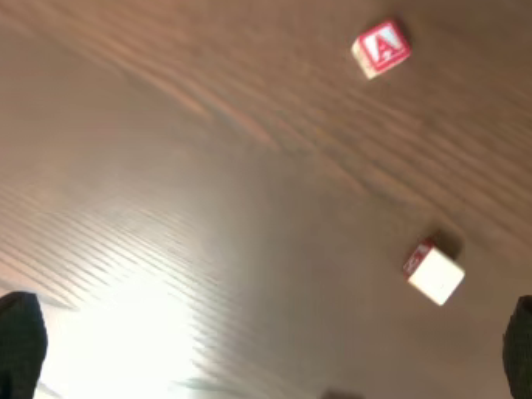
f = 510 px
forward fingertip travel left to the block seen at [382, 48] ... 29.0 cm
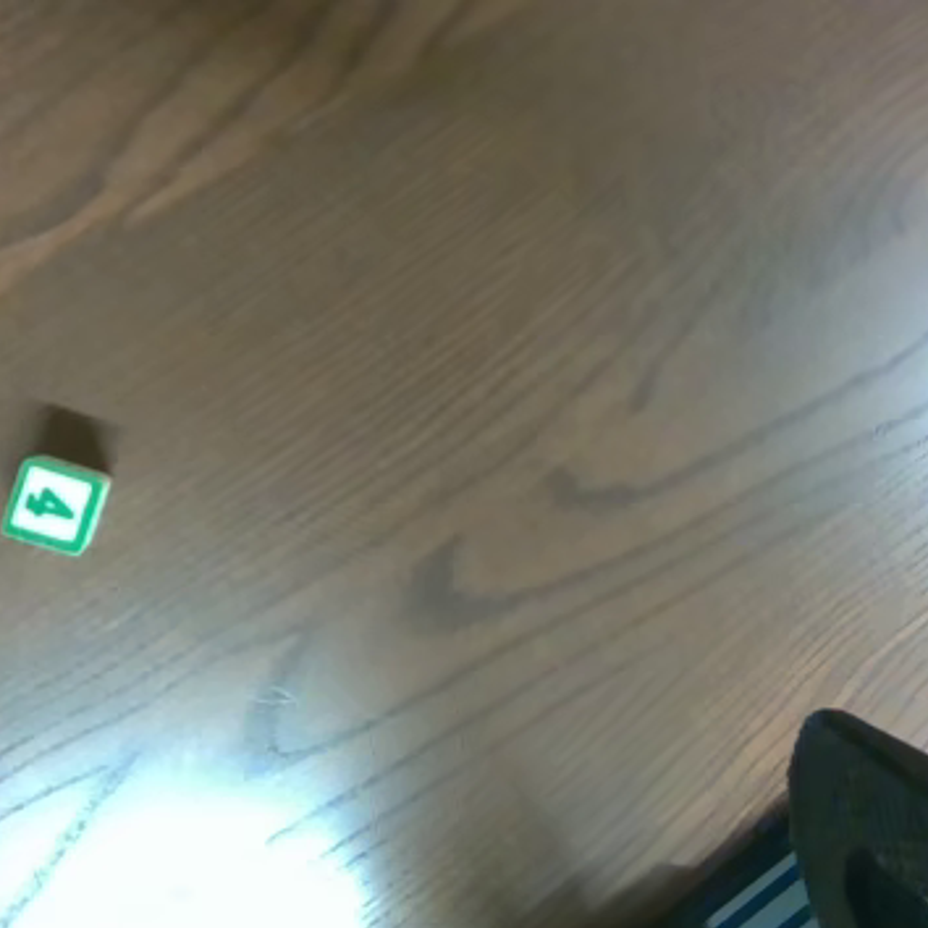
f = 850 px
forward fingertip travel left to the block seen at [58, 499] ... 20.2 cm
